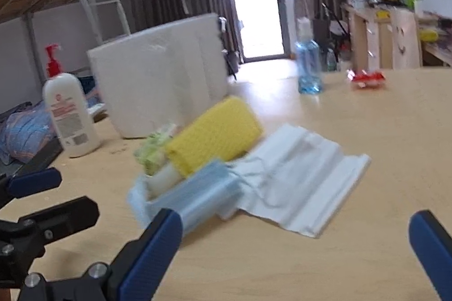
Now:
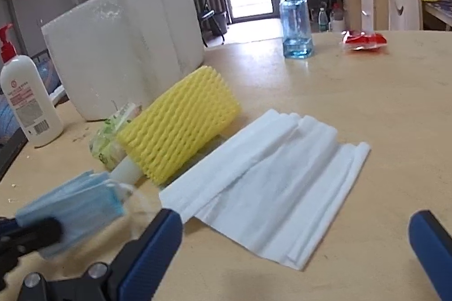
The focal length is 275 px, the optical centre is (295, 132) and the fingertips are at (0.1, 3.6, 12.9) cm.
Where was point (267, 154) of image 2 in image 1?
[289, 158]
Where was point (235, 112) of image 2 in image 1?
[259, 133]
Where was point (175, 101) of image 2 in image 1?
[214, 120]
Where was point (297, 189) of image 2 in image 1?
[311, 184]
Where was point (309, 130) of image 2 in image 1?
[317, 144]
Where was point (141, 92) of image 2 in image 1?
[178, 115]
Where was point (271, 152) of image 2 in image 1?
[292, 157]
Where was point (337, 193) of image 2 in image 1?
[343, 188]
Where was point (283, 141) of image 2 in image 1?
[298, 150]
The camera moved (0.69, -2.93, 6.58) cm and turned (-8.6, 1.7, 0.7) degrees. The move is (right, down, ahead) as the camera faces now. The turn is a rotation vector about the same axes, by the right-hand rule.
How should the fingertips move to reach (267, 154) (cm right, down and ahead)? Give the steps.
Match in image 1: (289, 158)
Lens distortion: small
With the camera's turn undone = (289, 158) rotated by (8.6, -1.7, -0.7) degrees = (281, 117)
Parallax in y = 117 − 154 = -37 px
Pixels from centre = 117 − 132 = -15 px
Depth = (focal length × move down − pixels from centre × move ahead) / parallax = (275 × (-2.93) − (-15) × 6.58) / (-37) = (-805.75 − (-98.7)) / (-37) = -707.05 / (-37) = 19.1 cm
Right of the camera = (x − centre x) × depth / focal length = (267 − 295) × 19.1 / 275 = -1.9 cm
Down from the camera = (y − centre y) × depth / focal length = (154 − 132) × 19.1 / 275 = 1.5 cm
From the fingertips = (right, down, depth) − fingertips = (-1.9, 1.5, 19.1) − (0.1, 3.6, 12.9) = (-2.0, -2.1, 6.2) cm
Would the fingertips close on that exact spot? no
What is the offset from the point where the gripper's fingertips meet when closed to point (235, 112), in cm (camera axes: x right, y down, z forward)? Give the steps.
Match in image 1: (259, 133)
Lens distortion: small
With the camera's turn undone = (259, 133) rotated by (8.6, -1.7, -0.7) degrees = (250, 92)
Parallax in y = 92 − 112 = -20 px
Pixels from centre = 92 − 132 = -40 px
Depth = (focal length × move down − pixels from centre × move ahead) / parallax = (275 × (-2.93) − (-40) × 6.58) / (-20) = (-805.75 − (-263.2)) / (-20) = -542.55 / (-20) = 27.1 cm
Right of the camera ≈ -6.0 cm
Down from the camera ≈ -2.1 cm
From the fingertips = (right, down, depth) − fingertips = (-6.0, -2.1, 27.1) − (0.1, 3.6, 12.9) = (-6.1, -5.7, 14.2) cm
Would the fingertips close on that exact spot? no
